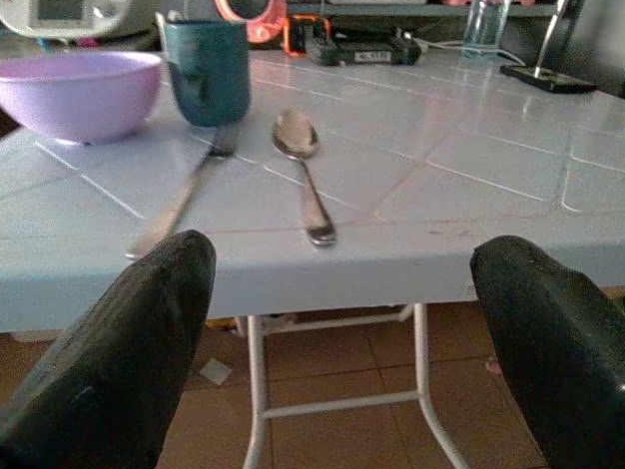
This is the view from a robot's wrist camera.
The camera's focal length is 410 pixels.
Depth comparison between the spot at pixel 253,256 and the spot at pixel 212,111: which is farther?
=> the spot at pixel 212,111
Relative to the camera, is the spot at pixel 104,217 farther off than the spot at pixel 183,118? Answer yes or no.
=> no
Estimate the real-world distance between the spot at pixel 212,111 and the spot at pixel 119,314. No need to be exact.
=> roughly 34 centimetres
Could you check which is nearer to the camera, the spot at pixel 390,110 or the spot at pixel 119,314?
=> the spot at pixel 119,314
